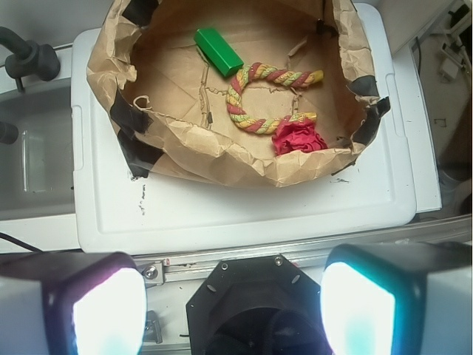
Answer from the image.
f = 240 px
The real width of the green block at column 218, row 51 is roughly 31 millimetres.
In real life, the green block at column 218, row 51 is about 69 millimetres long.
